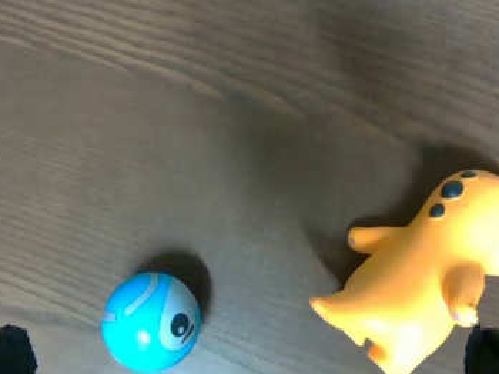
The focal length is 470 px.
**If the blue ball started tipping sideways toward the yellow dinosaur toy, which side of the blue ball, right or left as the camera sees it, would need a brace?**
Right.

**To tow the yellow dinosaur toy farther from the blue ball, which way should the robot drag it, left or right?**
Right.

